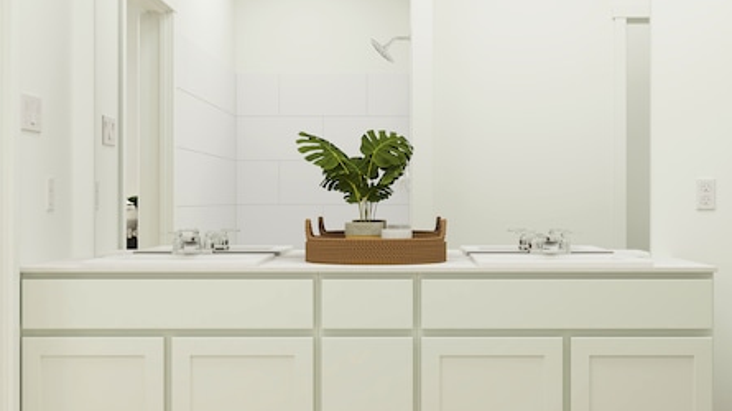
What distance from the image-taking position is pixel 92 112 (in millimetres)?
2747

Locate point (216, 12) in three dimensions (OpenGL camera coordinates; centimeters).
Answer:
(-46, 60, -273)

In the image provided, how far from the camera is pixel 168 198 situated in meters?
2.76

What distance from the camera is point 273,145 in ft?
9.01

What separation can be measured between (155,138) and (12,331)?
76 cm

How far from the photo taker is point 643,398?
2.27 m

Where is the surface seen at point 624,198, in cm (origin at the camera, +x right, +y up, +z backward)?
(80, 2, -267)

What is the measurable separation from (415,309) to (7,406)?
3.51ft

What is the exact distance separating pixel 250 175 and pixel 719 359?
1.57 meters

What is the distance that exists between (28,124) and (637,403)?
1.79 m

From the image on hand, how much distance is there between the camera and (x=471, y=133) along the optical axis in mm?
2701

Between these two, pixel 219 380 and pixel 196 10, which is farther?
pixel 196 10

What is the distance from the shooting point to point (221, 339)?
90.9 inches

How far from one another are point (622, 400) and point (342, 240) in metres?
0.85

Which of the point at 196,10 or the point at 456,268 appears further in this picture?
the point at 196,10

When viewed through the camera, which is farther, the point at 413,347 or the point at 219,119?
the point at 219,119

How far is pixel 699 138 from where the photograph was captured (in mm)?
2651

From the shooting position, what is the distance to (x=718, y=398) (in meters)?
2.66

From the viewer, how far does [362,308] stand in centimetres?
230

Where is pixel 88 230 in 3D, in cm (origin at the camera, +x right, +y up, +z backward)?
(-85, -8, -272)

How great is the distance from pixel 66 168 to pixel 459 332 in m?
1.27
